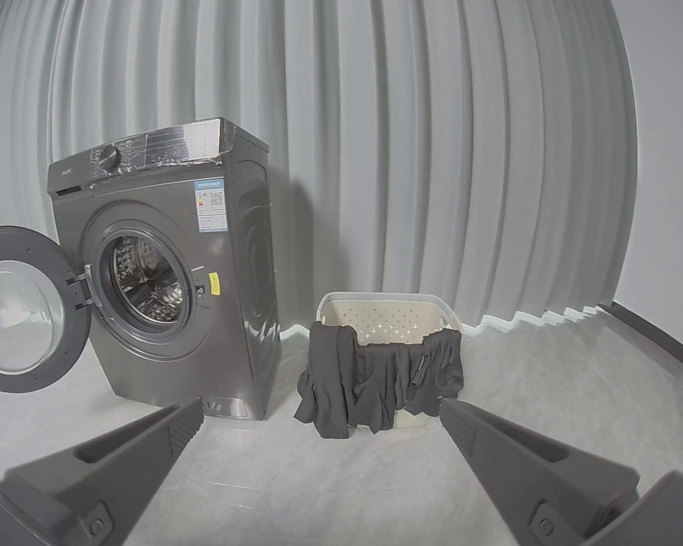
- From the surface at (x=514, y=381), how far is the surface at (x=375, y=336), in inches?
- ~24.7 in.
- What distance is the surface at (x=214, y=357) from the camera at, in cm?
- ~61.4 cm.
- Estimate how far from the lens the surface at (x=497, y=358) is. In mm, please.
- ~1032 mm.
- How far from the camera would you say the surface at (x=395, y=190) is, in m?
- ~1.060 m.
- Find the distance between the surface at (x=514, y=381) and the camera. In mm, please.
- ~887 mm.
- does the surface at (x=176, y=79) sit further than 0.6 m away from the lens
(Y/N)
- Y.
